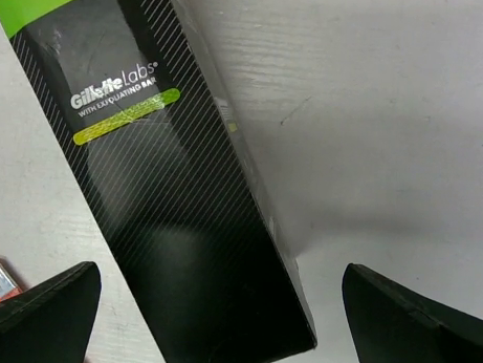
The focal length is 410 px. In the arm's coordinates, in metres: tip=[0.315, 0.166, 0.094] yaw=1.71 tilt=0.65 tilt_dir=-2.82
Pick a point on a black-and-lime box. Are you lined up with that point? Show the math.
Black-and-lime box: at (110, 47)
Where the gripper would land if it went straight down: (213, 265)
Gap right in the picture ≈ -0.030 m
Gap up in the picture ≈ 0.073 m
Picture right, in the arm's axes = (cos(yaw), sin(yaw)) = (cos(1.71), sin(1.71)) = (-0.139, 0.990)
Picture up, in the arm's axes = (-sin(yaw), cos(yaw)) = (-0.990, -0.139)
Move = gap right × picture right + gap up × picture up = -0.030 × (-0.139, 0.990) + 0.073 × (-0.990, -0.139) = (-0.068, -0.040) m
New position = tip + move = (0.315, 0.166) + (-0.068, -0.040) = (0.247, 0.126) m
Distance to move = √((-0.068)² + (-0.040)²) = 0.079 m
Lined up (within 0.02 m)? 0.079 ≥ 0.02, so no
